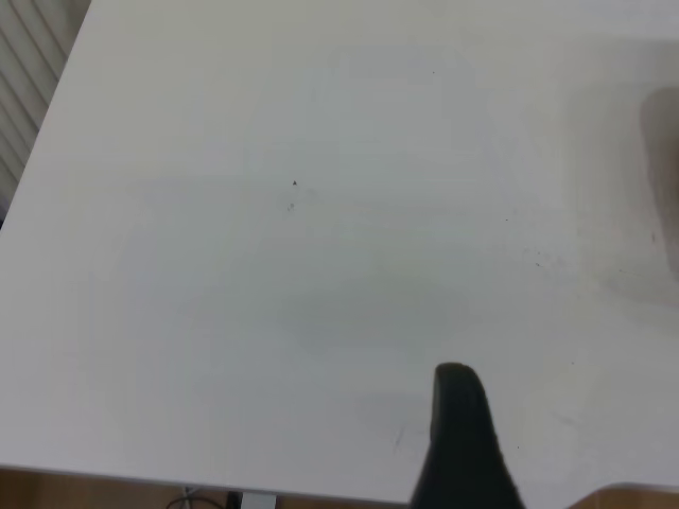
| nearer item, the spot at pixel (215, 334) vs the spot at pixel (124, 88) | spot at pixel (215, 334) |
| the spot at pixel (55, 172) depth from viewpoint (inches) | 20.1 |
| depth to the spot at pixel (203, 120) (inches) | 21.0 |
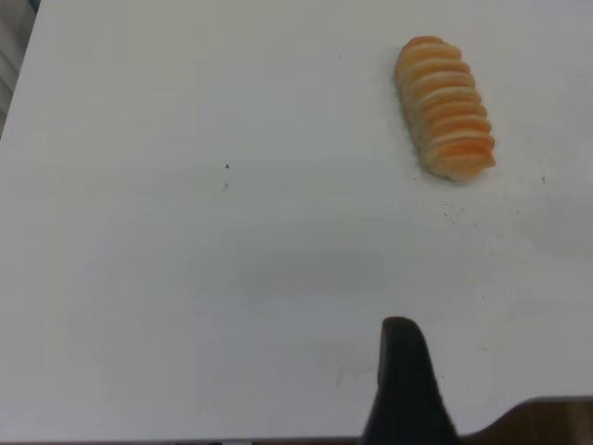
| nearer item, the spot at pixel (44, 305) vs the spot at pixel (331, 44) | spot at pixel (44, 305) |
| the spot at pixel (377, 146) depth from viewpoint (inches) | 20.1 |
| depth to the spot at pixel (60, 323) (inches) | 17.4 |
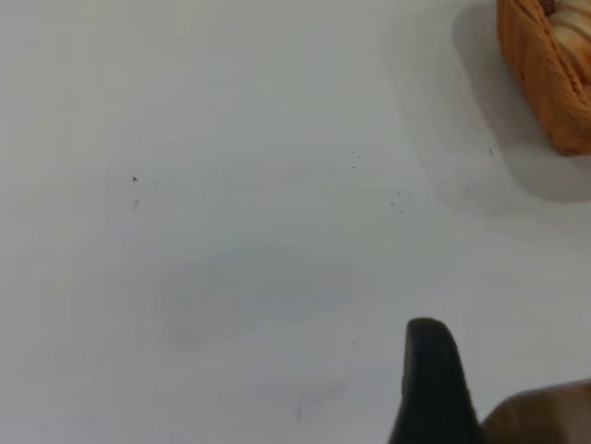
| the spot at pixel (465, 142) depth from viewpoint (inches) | 20.0 |
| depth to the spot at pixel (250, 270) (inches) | 18.0 |
